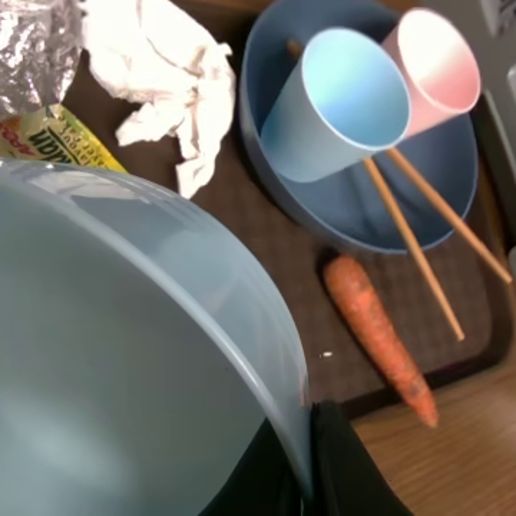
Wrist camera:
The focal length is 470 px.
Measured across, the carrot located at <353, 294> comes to 2.3 centimetres.
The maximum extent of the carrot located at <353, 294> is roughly 12.6 centimetres.
